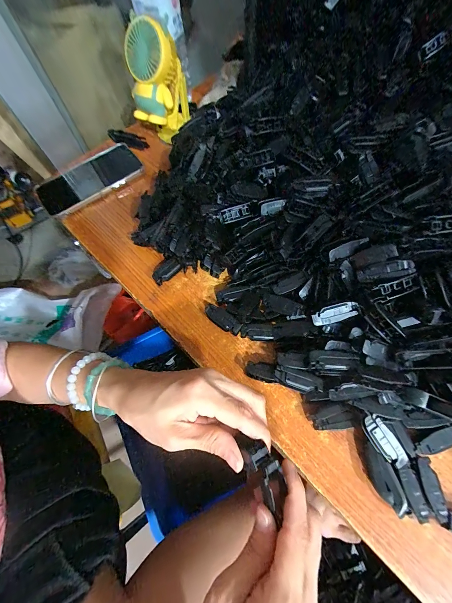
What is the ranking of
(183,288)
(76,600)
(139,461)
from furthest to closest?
(139,461)
(183,288)
(76,600)

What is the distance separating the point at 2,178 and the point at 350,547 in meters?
1.559

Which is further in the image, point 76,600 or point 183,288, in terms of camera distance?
point 183,288

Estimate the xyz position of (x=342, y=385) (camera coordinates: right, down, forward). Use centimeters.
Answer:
(11.2, 8.1, 24.9)

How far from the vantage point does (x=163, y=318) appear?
0.326m

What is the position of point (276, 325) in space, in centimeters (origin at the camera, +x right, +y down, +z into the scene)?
(5.8, 2.7, 29.5)

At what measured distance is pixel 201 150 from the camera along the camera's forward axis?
0.328m

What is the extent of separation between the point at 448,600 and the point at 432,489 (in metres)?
0.081

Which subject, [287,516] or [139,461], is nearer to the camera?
[287,516]

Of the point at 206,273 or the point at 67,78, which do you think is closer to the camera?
the point at 206,273

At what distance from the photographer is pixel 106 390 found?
0.222 m

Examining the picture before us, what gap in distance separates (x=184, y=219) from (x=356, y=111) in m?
0.285

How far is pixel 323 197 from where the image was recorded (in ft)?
0.931

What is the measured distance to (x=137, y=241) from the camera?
1.198ft

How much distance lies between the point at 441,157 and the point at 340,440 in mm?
316

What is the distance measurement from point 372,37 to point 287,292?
0.403 metres

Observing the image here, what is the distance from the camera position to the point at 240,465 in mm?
179

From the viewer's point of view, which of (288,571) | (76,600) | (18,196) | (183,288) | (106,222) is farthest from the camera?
(18,196)

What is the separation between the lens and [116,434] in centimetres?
79.8

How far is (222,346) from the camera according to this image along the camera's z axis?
309mm

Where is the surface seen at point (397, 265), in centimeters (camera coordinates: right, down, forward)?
(16.7, -3.5, 25.1)

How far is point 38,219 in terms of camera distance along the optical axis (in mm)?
1110

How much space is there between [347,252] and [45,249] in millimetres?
1249
